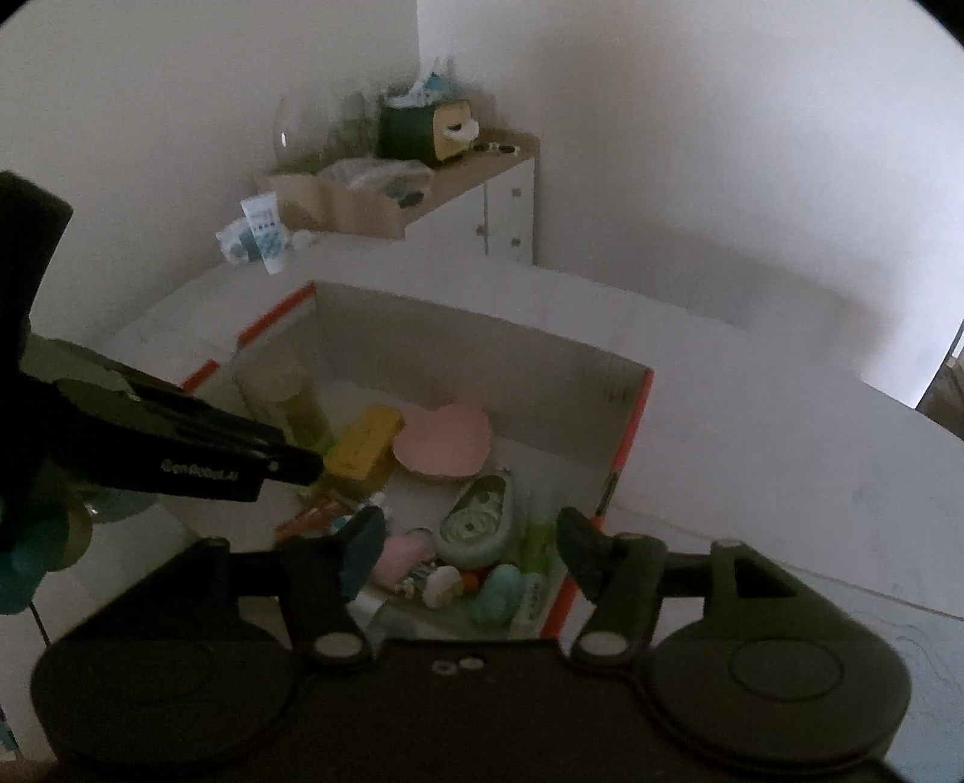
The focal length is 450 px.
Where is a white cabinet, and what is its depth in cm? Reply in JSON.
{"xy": [507, 205], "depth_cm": 94.0}
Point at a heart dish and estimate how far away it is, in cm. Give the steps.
Location: (446, 446)
Endpoints: (392, 442), (490, 440)
Apparent size = √((490 - 392)² + (442 - 440)²) = 98 px
True size ≈ 7.3 cm
Depth = focal length · true size / apparent size = 450 · 7.3 / 98 = 33.5 cm
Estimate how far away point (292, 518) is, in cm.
29.9
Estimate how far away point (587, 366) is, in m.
0.276
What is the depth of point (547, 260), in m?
1.216
